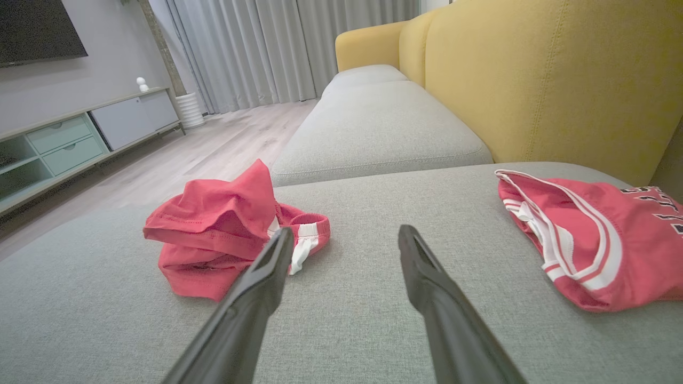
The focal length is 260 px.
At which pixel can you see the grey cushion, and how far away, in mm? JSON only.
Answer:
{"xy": [374, 310], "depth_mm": 229}

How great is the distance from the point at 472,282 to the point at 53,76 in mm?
3067

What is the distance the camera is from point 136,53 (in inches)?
103.33

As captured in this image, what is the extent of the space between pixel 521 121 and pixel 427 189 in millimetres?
331

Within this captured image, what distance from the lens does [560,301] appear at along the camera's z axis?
21.2 centimetres

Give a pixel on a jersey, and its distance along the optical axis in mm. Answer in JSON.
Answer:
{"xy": [592, 251], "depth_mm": 221}

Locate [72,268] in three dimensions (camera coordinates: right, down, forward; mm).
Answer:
(-379, 77, 354)

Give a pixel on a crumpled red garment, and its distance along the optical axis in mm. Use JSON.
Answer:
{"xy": [213, 229], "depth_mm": 257}

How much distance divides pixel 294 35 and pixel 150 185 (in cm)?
256.9

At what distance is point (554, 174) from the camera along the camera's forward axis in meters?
0.397

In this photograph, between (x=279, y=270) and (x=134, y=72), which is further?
(x=134, y=72)

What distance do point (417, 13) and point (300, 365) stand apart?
3.819 metres

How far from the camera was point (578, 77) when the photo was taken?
443mm

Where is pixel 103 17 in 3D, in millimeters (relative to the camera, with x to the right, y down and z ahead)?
(-2202, -1812, 2279)

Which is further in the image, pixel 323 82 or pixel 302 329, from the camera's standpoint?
pixel 323 82

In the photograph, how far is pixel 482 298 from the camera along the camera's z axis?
224 mm

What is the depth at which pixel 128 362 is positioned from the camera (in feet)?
0.731

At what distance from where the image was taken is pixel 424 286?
0.265 feet

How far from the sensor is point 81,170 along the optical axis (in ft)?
5.832

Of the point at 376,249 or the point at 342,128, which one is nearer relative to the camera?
the point at 376,249
